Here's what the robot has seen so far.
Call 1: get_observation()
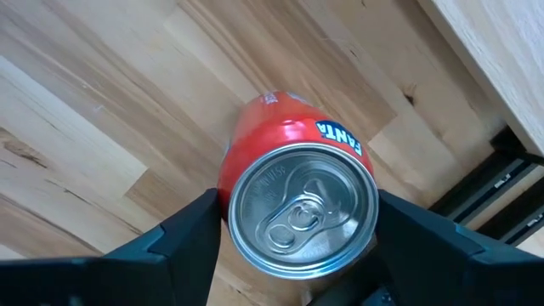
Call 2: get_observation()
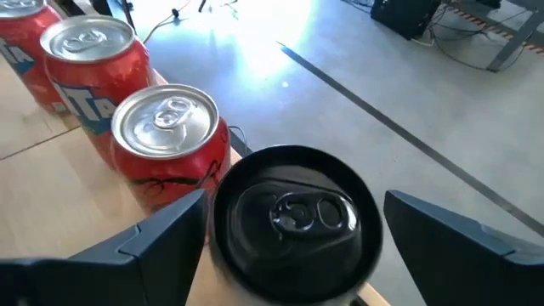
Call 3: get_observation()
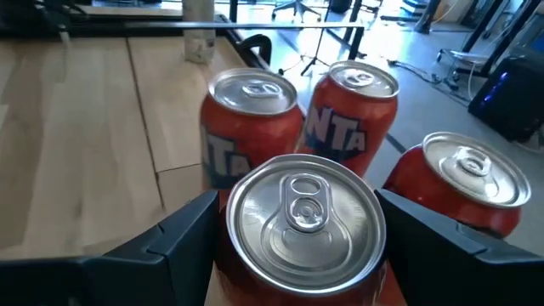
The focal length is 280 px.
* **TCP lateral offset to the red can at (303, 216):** left: 0.2 centimetres
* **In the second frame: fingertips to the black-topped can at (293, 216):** 2.2 centimetres
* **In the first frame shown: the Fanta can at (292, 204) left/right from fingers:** left: 0.5 centimetres
